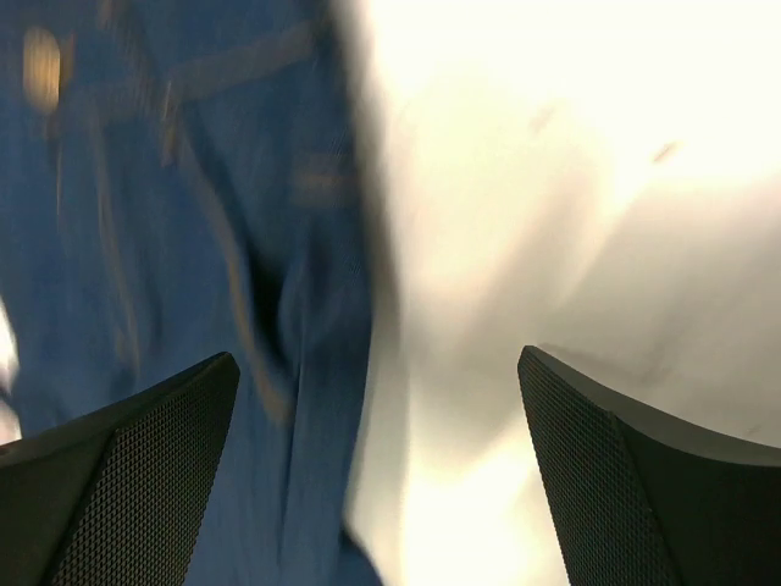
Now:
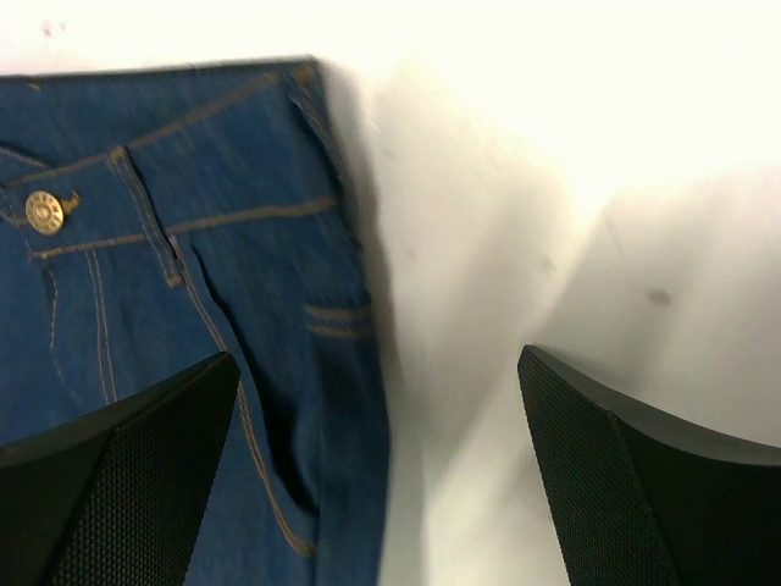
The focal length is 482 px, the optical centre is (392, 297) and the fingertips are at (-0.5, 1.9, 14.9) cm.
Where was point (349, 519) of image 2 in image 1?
[327, 392]
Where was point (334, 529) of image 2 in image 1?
[313, 398]
